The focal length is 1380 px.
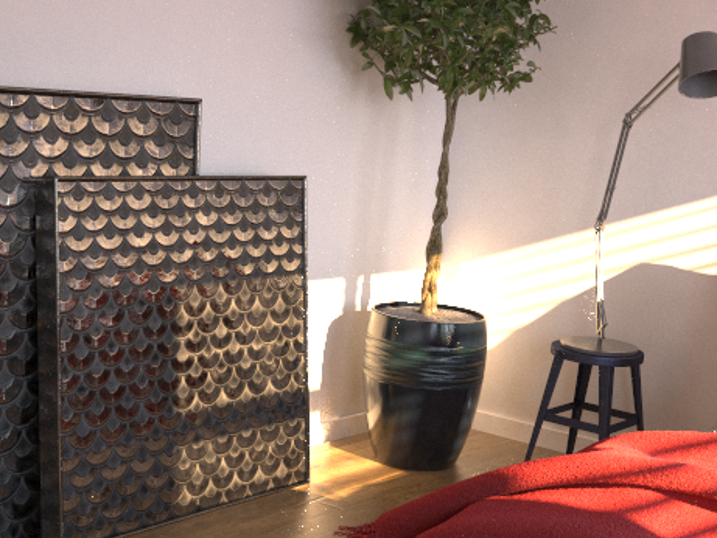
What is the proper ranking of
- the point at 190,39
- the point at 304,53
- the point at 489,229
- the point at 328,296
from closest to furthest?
1. the point at 190,39
2. the point at 304,53
3. the point at 328,296
4. the point at 489,229

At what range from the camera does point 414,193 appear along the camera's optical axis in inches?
212

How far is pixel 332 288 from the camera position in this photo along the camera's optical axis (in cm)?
508

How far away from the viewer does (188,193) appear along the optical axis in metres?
4.20

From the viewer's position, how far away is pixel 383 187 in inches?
206

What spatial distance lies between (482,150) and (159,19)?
1.65 meters

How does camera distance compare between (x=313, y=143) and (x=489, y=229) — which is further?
(x=489, y=229)

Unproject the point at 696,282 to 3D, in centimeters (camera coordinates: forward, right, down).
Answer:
(489, 122, 5)

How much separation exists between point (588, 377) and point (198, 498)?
1547 mm

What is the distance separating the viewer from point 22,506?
3.93 meters

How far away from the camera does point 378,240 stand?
5.25 meters

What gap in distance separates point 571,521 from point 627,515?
0.11 m

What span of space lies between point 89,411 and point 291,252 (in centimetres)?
93

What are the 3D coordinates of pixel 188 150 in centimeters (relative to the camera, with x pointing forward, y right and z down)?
(428, -51, -36)

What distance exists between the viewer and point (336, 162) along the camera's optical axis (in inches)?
196

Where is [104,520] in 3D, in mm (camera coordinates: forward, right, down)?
(3992, -700, 700)

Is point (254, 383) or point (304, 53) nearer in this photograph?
point (254, 383)

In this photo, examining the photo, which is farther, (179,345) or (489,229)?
(489,229)

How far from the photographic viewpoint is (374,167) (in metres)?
5.15

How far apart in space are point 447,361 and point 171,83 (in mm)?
1327

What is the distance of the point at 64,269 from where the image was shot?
385 cm

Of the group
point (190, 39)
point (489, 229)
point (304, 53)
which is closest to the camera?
point (190, 39)

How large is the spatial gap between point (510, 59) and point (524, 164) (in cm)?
75
